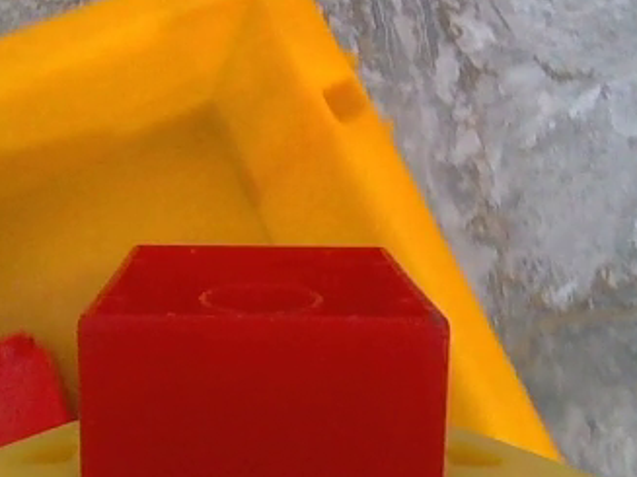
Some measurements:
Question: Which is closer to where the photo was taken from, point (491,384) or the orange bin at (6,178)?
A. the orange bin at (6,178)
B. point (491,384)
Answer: B.

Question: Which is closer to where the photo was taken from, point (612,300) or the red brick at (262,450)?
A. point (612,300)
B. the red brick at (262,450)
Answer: B.

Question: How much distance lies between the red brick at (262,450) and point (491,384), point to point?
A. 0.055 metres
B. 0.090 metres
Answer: B.

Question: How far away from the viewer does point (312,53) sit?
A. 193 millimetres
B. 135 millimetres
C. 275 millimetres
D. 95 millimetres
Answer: B.

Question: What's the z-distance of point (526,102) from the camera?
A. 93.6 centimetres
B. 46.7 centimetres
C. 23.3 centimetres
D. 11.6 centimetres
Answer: C.

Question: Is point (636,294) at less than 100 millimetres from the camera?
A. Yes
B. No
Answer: B.

